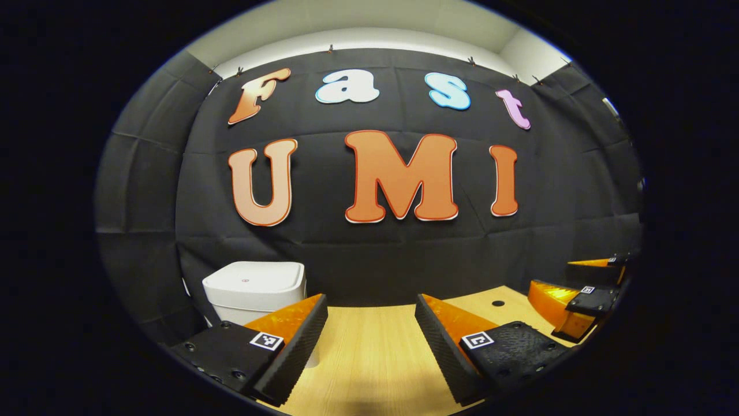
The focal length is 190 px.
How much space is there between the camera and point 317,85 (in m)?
0.573

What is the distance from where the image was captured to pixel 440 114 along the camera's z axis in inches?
22.24

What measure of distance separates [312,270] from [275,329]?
0.536 meters

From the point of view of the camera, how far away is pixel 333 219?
22.39 inches

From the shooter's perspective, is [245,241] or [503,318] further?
[245,241]

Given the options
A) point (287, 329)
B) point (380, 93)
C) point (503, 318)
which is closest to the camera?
point (287, 329)

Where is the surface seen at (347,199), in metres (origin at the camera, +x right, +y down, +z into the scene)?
(-0.069, -0.040, 0.567)

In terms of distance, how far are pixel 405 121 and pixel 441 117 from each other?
15.0cm

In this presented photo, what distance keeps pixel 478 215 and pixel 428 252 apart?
23.9 cm

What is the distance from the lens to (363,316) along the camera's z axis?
1.716 ft

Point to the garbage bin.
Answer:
(254, 289)

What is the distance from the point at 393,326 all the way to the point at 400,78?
1009mm

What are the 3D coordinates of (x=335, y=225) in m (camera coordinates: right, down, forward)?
(-0.105, 0.054, 0.569)

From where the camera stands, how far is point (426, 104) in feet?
1.848

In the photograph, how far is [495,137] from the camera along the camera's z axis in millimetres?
577

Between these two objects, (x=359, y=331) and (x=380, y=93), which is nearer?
(x=359, y=331)

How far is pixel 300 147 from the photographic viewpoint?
0.562 meters

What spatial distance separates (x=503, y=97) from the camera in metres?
0.579
